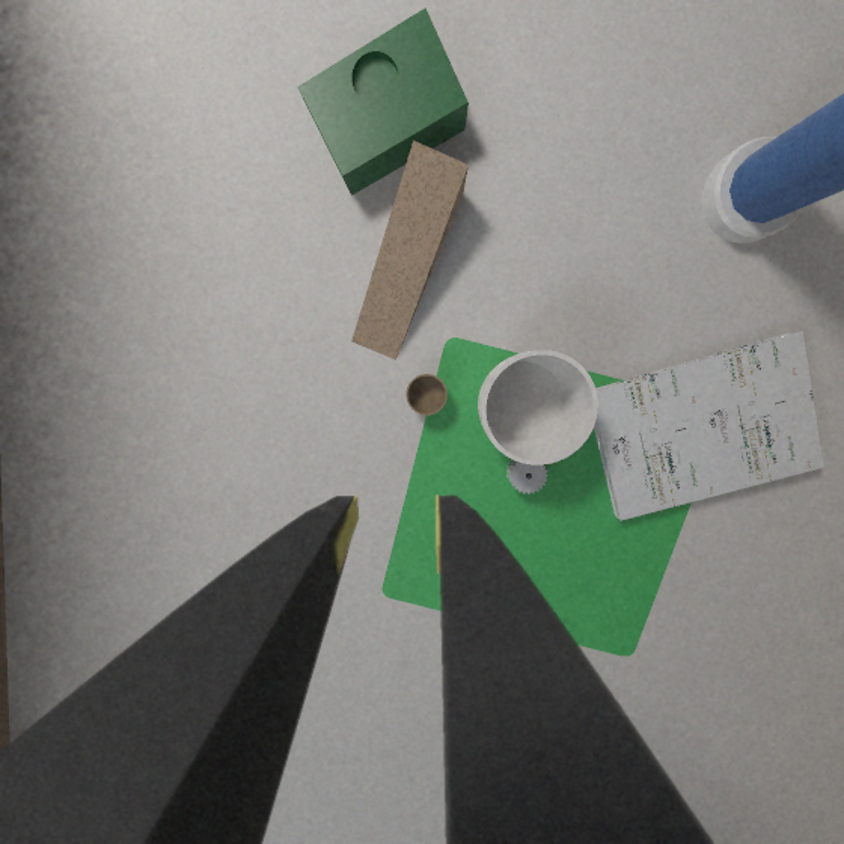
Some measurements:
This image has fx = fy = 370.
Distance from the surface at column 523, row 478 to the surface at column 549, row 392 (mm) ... 97
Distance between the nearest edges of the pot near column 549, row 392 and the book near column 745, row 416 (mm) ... 20
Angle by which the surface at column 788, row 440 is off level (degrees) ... 0
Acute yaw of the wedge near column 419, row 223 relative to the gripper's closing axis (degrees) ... 66
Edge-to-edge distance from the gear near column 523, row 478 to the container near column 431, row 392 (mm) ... 99
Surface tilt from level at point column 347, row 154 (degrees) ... 0
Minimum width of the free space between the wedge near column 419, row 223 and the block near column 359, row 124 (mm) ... 10
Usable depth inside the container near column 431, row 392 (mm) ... 19
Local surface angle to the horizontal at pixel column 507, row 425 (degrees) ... 1
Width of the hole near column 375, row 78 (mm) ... 42
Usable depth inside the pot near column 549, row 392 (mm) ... 64
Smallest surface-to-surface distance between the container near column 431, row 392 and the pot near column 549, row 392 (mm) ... 32
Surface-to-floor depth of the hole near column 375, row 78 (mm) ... 7
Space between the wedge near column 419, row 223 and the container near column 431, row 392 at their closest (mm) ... 29
